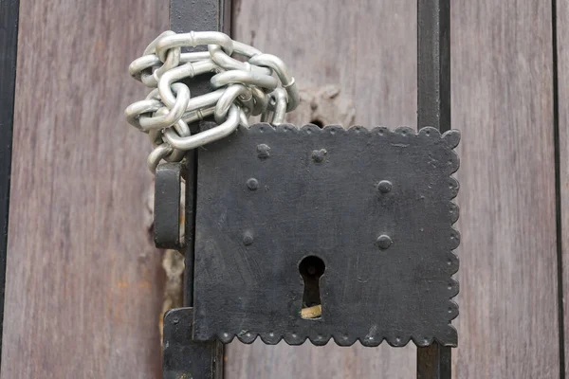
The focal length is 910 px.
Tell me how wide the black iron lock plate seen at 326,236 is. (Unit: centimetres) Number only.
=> 18.2
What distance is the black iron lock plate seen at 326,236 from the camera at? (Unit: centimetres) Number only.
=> 63.4
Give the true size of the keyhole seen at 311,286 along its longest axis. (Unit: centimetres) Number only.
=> 4.5
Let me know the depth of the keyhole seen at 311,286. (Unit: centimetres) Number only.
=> 65.3
